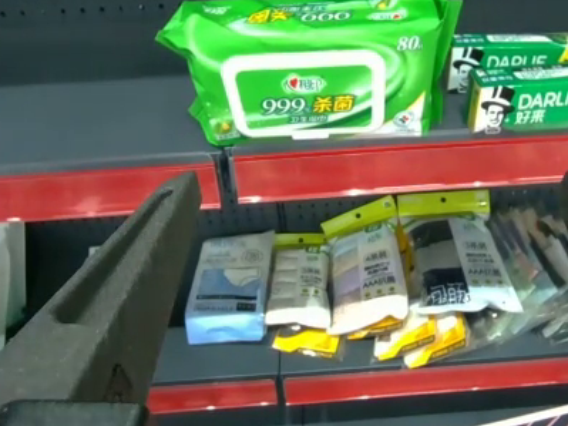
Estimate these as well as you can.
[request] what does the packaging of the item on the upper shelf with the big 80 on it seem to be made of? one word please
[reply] plastic
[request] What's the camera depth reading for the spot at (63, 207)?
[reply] 16.2 inches
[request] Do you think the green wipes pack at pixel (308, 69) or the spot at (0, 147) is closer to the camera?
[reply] the green wipes pack at pixel (308, 69)
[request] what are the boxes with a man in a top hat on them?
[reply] they're boxes of darlie toothpaste.
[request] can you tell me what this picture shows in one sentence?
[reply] a dark gripper is in front of store shelves with red edge strips, holding wipes and toothpaste boxes up top and packaged goods in bags below.
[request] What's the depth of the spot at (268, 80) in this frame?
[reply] 13.0 inches
